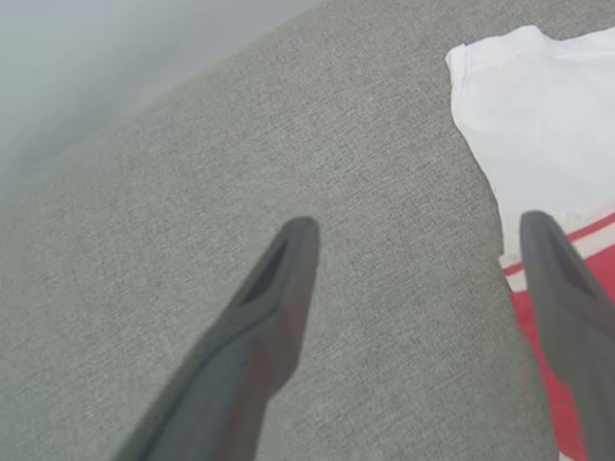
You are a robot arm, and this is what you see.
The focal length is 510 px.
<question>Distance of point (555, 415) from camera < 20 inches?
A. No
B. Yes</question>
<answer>B. Yes</answer>
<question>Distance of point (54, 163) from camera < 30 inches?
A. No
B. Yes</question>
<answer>B. Yes</answer>
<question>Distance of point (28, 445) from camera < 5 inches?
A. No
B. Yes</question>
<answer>A. No</answer>
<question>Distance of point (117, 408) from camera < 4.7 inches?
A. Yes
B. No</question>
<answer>B. No</answer>
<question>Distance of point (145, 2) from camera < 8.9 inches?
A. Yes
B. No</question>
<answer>B. No</answer>
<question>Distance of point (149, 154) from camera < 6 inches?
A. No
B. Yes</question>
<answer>A. No</answer>
